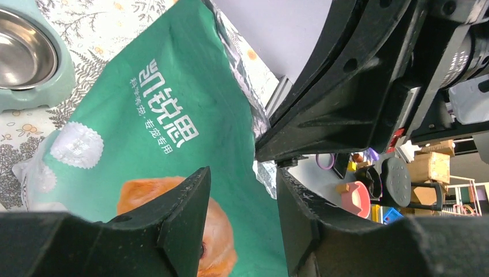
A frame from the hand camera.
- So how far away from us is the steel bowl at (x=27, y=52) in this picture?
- 0.370 m
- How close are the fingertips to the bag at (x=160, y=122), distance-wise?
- 0.063 m
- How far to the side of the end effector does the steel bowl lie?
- 0.326 m to the left
